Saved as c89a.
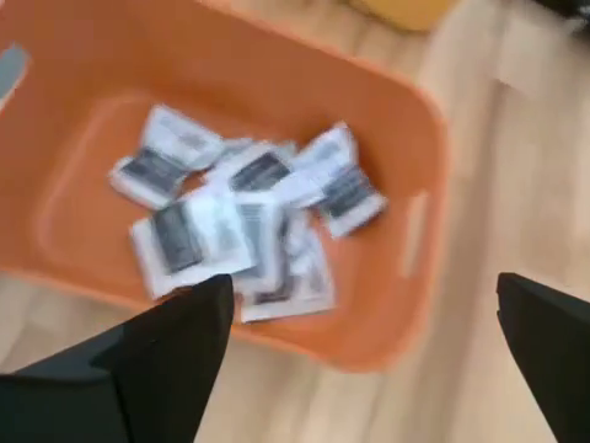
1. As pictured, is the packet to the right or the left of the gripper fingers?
left
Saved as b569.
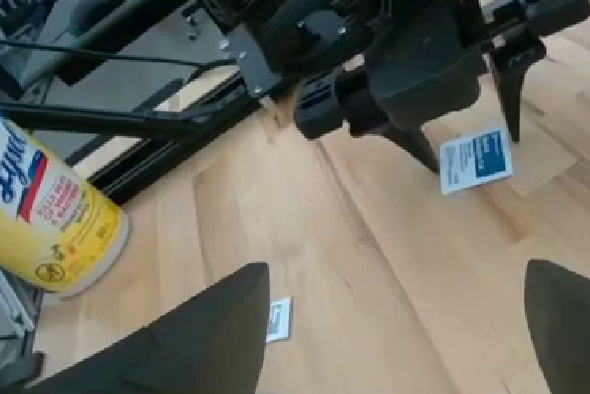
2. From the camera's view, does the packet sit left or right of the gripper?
right
